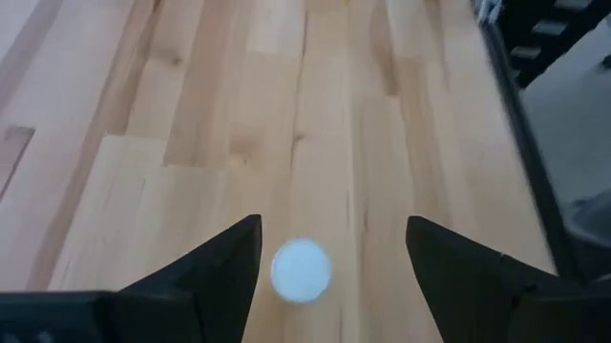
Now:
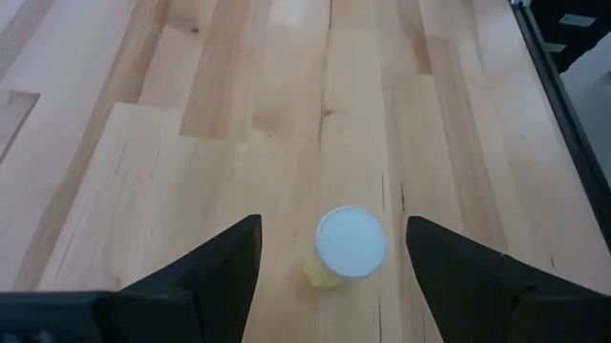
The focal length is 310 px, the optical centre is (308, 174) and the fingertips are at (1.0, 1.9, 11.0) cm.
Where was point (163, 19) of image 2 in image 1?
[146, 52]
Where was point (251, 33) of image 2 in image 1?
[229, 63]
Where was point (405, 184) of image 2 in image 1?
[368, 203]
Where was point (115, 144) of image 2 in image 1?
[105, 174]
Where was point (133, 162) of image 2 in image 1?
[122, 191]
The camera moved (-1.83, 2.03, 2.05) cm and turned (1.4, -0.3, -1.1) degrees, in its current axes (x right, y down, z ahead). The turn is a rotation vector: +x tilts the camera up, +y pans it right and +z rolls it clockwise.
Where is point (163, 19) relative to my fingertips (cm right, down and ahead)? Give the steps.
In image 1: (146, 52)
Lens distortion: small
Corrected for the turn = (146, 52) rotated by (-1.4, 0.3, 1.1) degrees = (152, 58)
Disparity in y = 58 - 19 = 39 px
Pixels from centre = 58 - 174 = -116 px
Depth = (focal length × move down - pixels from centre × move ahead) / disparity = (310 × 2.03 - (-116) × 2.05) / 39 = (629.3 - (-237.8)) / 39 = 867.1 / 39 = 22.2 cm
Right of the camera ≈ -10.5 cm
Down from the camera ≈ -11.3 cm
Offset = (right, down, depth) - fingertips = (-10.5, -11.3, 22.2) - (1.0, 1.9, 11.0) = (-11.5, -13.2, 11.2) cm
Would closing now pinch that exact spot? no
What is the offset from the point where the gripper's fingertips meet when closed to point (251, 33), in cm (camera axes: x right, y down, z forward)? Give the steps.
In image 1: (229, 63)
Lens distortion: small
Corrected for the turn = (229, 63) rotated by (-1.4, 0.3, 1.1) degrees = (233, 70)
Disparity in y = 70 - 33 = 37 px
Pixels from centre = 70 - 174 = -104 px
Depth = (focal length × move down - pixels from centre × move ahead) / disparity = (310 × 2.03 - (-104) × 2.05) / 37 = (629.3 - (-213.2)) / 37 = 842.5 / 37 = 22.8 cm
Right of the camera = (x - centre x) × depth / focal length = (251 - 308) × 22.8 / 310 = -4.2 cm
Down from the camera = (y - centre y) × depth / focal length = (33 - 174) × 22.8 / 310 = -10.4 cm
Offset = (right, down, depth) - fingertips = (-4.2, -10.4, 22.8) - (1.0, 1.9, 11.0) = (-5.2, -12.3, 11.8) cm
Would closing now pinch that exact spot? no
